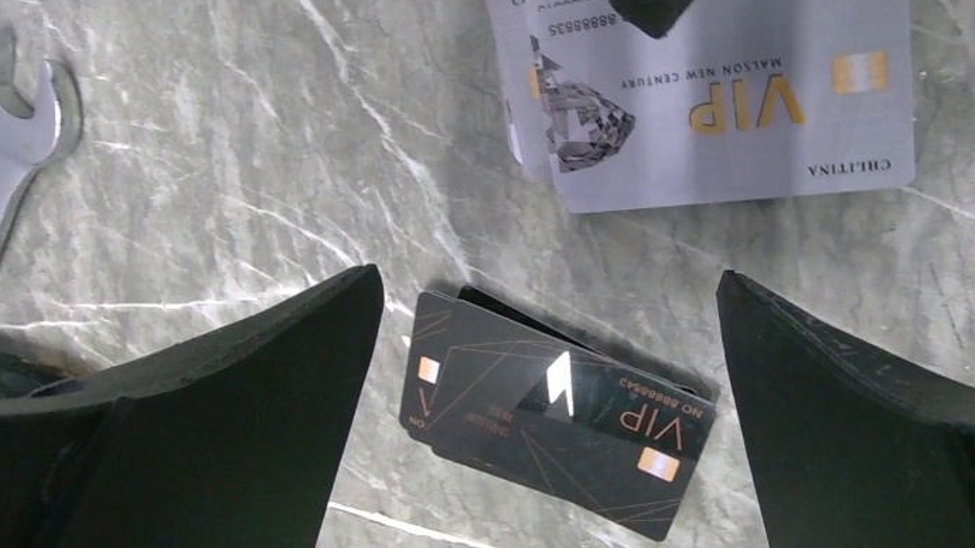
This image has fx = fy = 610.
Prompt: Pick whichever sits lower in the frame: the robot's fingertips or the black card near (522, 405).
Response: The black card near (522, 405)

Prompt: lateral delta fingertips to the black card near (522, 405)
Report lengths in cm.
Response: Left 1.0 centimeters

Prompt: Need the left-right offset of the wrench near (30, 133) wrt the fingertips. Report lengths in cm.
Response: Left 19.8 centimeters

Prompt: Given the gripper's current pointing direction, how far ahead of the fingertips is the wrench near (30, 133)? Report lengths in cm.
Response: Approximately 8.3 centimeters

